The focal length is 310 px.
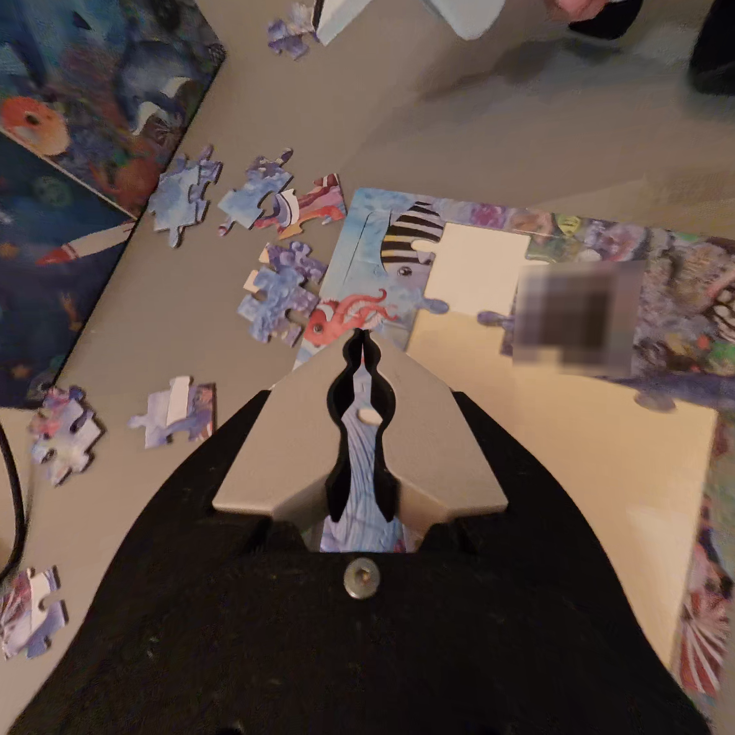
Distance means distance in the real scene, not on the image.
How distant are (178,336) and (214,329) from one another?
0.087ft

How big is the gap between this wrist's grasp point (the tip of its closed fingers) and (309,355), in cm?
4.6

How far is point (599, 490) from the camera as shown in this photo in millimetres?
141

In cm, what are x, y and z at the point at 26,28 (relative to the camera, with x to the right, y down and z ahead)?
(-17.6, -17.5, 16.0)

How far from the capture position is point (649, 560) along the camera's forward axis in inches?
5.22

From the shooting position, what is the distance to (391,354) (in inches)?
4.57

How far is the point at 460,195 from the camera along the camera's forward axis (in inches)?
7.15

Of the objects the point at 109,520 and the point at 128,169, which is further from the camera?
the point at 128,169

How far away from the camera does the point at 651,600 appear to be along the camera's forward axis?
13.0cm

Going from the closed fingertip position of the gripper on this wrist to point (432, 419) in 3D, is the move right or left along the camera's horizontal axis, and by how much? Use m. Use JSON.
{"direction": "right", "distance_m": 0.018}

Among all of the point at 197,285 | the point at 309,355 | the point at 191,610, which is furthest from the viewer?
the point at 197,285

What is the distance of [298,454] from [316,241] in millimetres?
158

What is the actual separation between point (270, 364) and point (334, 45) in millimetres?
236

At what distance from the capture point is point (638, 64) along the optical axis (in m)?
0.17

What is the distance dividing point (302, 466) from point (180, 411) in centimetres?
15.5

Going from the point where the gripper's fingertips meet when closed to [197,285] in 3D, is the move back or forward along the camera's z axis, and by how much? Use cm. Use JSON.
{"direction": "forward", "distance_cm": 5.5}

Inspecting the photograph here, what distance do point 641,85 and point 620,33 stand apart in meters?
0.03

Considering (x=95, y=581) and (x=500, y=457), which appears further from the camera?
(x=95, y=581)

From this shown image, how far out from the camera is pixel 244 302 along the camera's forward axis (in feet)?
0.65

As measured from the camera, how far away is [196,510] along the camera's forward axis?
0.06 meters

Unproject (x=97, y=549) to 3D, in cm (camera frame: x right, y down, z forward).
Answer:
(-16.3, 11.0, 18.6)

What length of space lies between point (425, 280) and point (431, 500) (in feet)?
0.45

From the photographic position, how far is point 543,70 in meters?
0.19

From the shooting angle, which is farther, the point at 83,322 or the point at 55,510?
the point at 83,322

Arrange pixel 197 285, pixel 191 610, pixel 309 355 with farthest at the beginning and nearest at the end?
pixel 197 285
pixel 309 355
pixel 191 610

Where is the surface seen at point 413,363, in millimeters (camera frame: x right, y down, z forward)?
(16, -1, 110)

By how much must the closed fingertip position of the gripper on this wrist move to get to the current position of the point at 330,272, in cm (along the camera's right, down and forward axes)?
(-2.2, -4.4, 3.7)
